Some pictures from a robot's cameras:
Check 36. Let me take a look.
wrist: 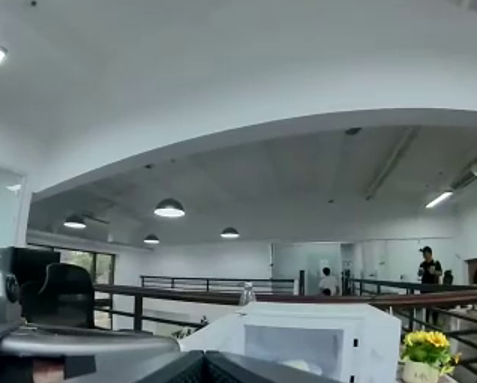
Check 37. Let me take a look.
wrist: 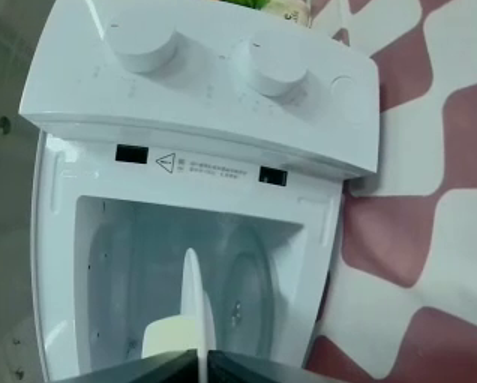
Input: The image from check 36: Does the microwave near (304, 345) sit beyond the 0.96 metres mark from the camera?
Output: No.
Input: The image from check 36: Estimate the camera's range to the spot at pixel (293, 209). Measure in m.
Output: Roughly 5.62 metres.
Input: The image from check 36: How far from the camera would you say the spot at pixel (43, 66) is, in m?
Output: Roughly 2.16 metres.
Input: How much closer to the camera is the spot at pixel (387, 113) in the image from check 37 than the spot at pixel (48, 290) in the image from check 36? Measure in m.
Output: 0.65 metres.
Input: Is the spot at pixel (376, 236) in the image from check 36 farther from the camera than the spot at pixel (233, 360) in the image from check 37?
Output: Yes.
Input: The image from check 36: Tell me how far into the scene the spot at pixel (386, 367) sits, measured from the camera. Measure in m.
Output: Roughly 0.42 metres.
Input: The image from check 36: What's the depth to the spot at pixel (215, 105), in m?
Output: Roughly 1.85 metres.
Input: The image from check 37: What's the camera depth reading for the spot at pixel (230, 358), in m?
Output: Roughly 0.08 metres.
